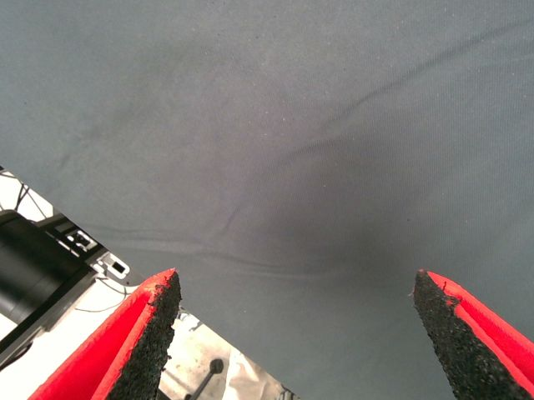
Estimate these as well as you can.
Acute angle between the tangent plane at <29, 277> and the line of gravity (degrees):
34°
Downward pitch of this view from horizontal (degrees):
68°
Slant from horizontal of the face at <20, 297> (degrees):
35°
